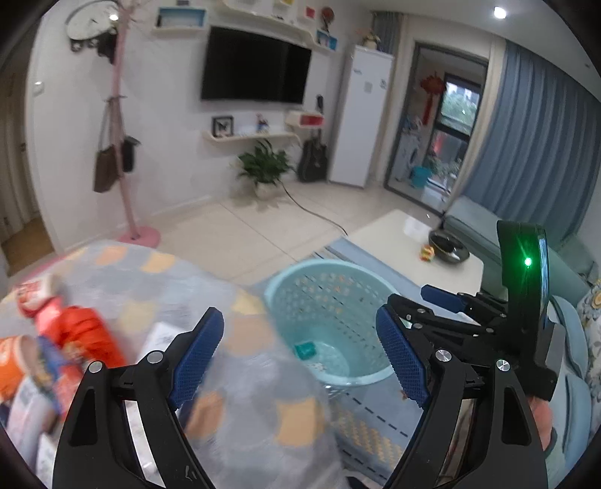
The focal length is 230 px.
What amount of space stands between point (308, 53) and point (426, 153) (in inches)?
116.69

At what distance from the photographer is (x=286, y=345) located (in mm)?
235

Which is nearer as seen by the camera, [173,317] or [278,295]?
[173,317]

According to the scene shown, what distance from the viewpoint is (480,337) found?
0.357ft

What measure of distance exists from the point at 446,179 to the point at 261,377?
439.1 centimetres

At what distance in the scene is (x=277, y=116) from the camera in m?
1.941

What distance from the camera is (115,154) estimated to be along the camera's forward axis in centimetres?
92.5

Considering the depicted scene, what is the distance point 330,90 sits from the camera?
7.197ft

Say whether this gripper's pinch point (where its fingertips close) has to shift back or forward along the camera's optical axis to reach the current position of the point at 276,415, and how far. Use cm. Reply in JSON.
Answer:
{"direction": "forward", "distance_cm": 3.4}

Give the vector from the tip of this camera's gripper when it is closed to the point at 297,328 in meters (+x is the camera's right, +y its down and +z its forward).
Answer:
(-0.008, 0.161, 0.418)

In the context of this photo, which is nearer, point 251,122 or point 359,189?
point 251,122

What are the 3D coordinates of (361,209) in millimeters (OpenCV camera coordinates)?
(624, -404, 2287)

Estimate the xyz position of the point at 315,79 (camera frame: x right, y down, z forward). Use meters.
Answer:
(0.153, -1.788, 1.966)

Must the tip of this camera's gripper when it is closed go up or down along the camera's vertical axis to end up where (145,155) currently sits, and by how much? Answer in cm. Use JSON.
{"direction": "up", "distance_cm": 70.5}

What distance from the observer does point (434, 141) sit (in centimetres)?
339.2

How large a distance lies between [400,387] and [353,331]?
0.221 m

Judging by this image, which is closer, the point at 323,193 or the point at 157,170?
the point at 157,170

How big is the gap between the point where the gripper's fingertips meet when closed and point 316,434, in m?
0.131

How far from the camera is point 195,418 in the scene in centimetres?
14.7

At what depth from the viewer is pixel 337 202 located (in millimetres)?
2296

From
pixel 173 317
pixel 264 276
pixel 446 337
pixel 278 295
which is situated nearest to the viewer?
pixel 446 337

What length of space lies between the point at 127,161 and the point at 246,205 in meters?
1.106

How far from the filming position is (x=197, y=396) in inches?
6.45

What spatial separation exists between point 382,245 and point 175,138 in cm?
157.5

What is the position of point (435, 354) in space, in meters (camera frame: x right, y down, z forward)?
(0.049, 0.039, 0.068)

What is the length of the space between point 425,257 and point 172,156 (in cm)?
178.3

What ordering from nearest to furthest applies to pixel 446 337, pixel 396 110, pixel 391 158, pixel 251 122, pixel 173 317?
1. pixel 446 337
2. pixel 173 317
3. pixel 251 122
4. pixel 396 110
5. pixel 391 158
